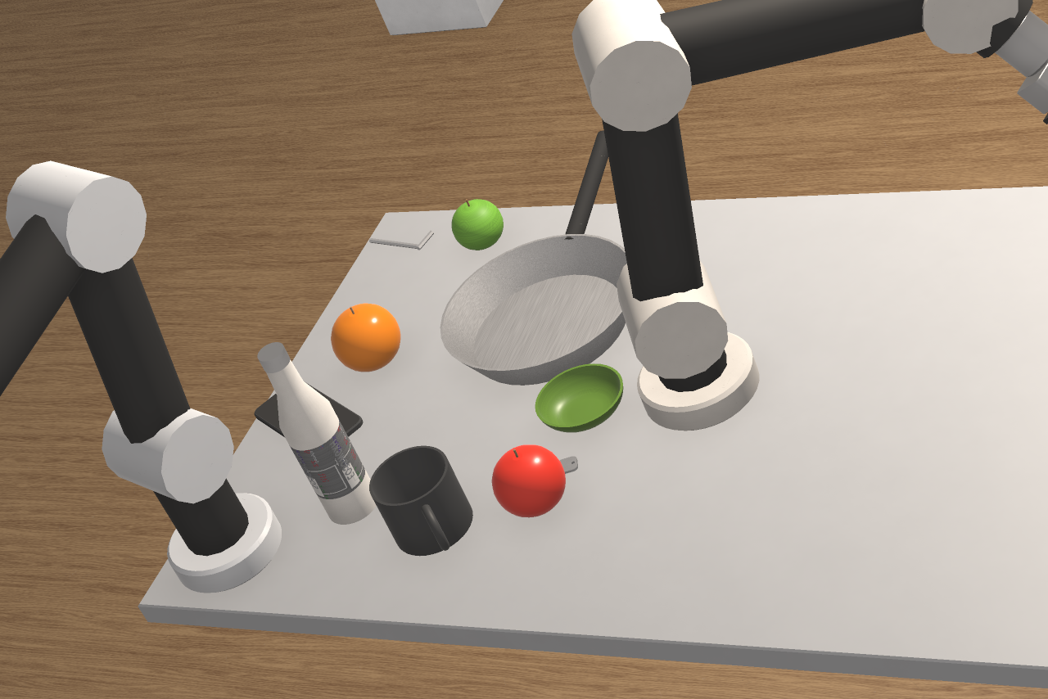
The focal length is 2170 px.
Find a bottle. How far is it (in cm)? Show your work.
Pixel: (318, 440)
Edge pixels: (290, 445), (338, 419)
Apparent size = sqrt((338 - 290)^2 + (445 - 419)^2) = 55 px
Actual size ≈ 5.8 cm
Distance from the camera = focal length * actual size / apparent size = 2170 * 5.8 / 55 = 228.8 cm
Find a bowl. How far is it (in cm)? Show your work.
Pixel: (580, 398)
Edge pixels: (540, 418), (621, 378)
Apparent size = sqrt((621 - 540)^2 + (418 - 378)^2) = 90 px
Actual size ≈ 10.0 cm
Distance from the camera = focal length * actual size / apparent size = 2170 * 10.0 / 90 = 241.1 cm
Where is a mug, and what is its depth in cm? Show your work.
Pixel: (421, 500)
Edge pixels: (384, 520), (459, 482)
Apparent size = sqrt((459 - 384)^2 + (520 - 482)^2) = 84 px
Actual size ≈ 8.8 cm
Distance from the camera = focal length * actual size / apparent size = 2170 * 8.8 / 84 = 227.3 cm
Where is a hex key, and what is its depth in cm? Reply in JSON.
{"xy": [404, 244], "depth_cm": 276.5}
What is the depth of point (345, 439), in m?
2.34
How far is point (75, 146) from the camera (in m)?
4.80
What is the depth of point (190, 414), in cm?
228.1
